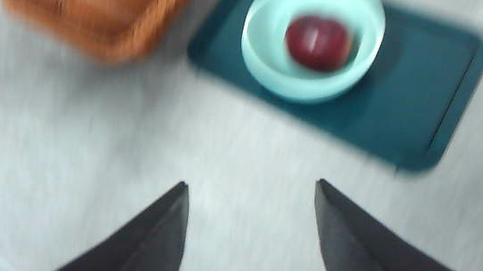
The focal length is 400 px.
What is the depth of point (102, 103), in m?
0.42
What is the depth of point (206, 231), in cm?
35.1
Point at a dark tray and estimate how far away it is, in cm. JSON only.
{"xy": [399, 115], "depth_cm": 36.0}
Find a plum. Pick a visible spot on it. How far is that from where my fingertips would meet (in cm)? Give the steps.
Where the fingertips would meet: pixel (253, 193), depth ~ 12.3 cm
Plum: pixel (318, 41), depth ~ 34.6 cm
Forward = object depth - fingertip depth = 34.6 - 12.3 = 22.3 cm
Right of the fingertips ~ 5.9 cm
Down from the fingertips ~ -7.8 cm
Total distance = sqrt(forward**2 + right**2 + down**2) = sqrt(22.3**2 + 5.9**2 + (-7.8)**2) = 24.4 cm
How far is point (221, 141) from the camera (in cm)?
38.4
